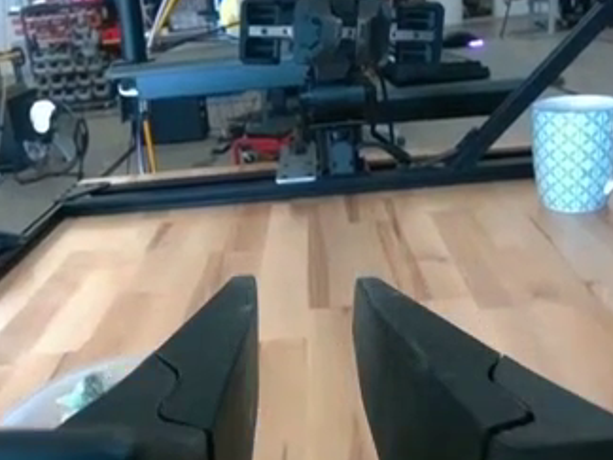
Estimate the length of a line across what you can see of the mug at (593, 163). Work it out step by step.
Physical size ≈ 9.2 cm
Edge pixels: (593, 95), (593, 211)
Size in pixels = 211 - 95 = 116 px
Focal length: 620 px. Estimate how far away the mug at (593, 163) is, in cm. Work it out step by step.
Distance from the camera = focal length * physical size / size in pixels = 620 * 9.2 / 116 = 49.2 cm
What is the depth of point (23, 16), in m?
3.36
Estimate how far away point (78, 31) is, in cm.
337.4
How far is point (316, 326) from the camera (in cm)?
37.9
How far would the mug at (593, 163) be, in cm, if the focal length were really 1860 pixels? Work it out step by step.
Distance from the camera = focal length * physical size / size in pixels = 1860 * 9.2 / 116 = 147.5 cm
